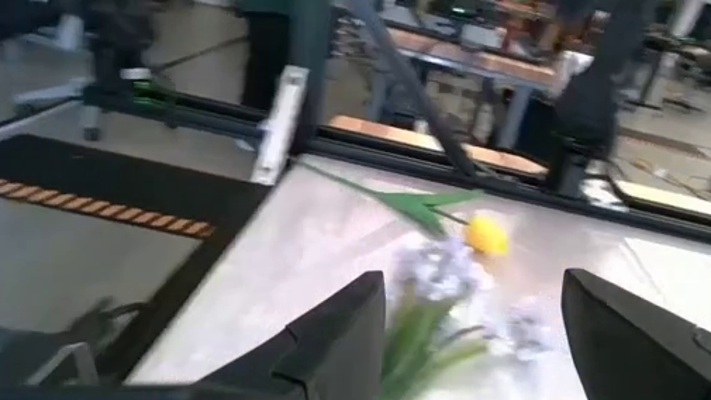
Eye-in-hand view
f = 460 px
(1) Test: the yellow tulip at pixel (x=485, y=234) width greater than 90 millimetres? True or false?
Solution: False.
